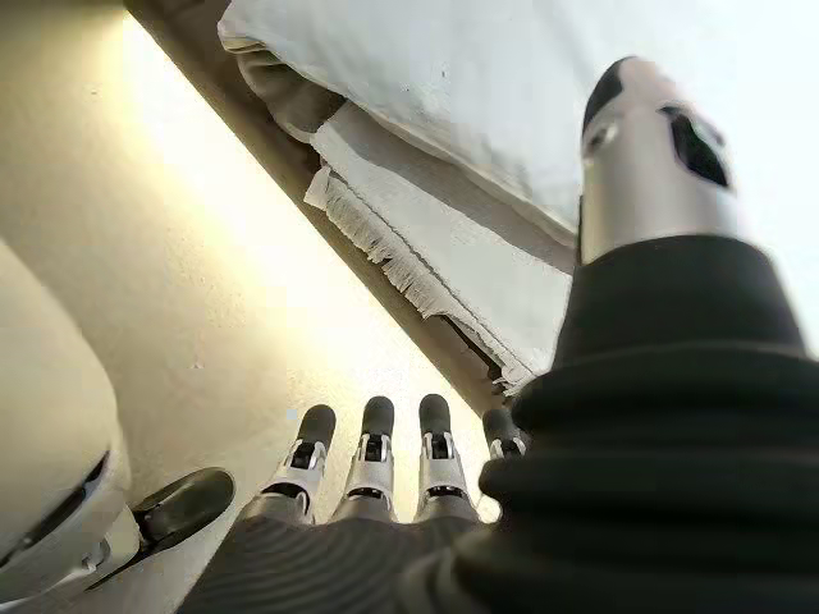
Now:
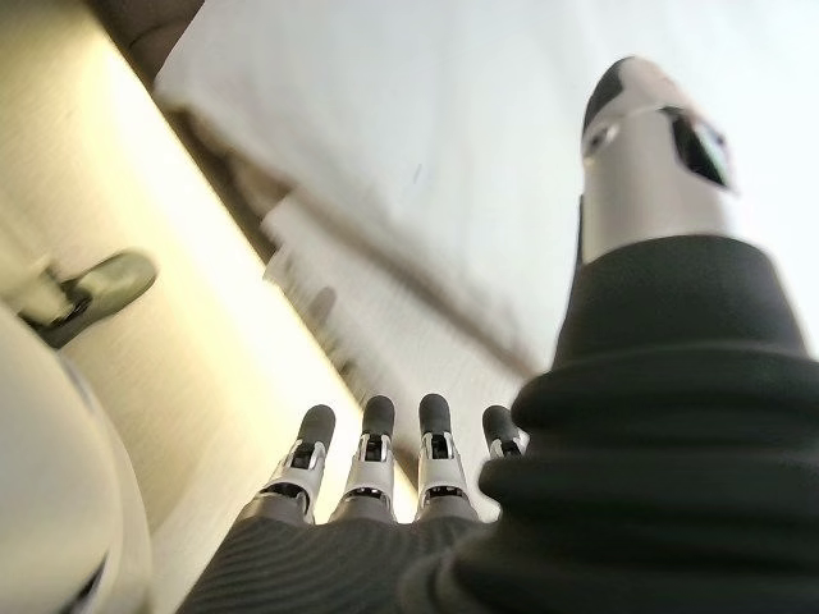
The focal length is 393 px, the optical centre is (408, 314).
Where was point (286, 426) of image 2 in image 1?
[317, 346]
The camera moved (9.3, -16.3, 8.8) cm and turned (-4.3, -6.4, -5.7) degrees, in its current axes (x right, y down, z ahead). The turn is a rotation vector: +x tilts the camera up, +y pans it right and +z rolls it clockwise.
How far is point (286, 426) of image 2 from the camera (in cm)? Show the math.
In image 1: (317, 346)
Lens distortion: small
Without the rotation = (317, 346) rotated by (4.3, 6.4, 5.7) degrees = (361, 309)
Disparity in y = 309 − 426 = -117 px
Pixels from centre = 309 − 314 = -5 px
Depth = (focal length × move down − pixels from centre × move ahead) / disparity = (393 × (-16.3) − (-5) × 8.8) / (-117) = (-6405.9 − (-44)) / (-117) = -6361.9 / (-117) = 54.4 cm
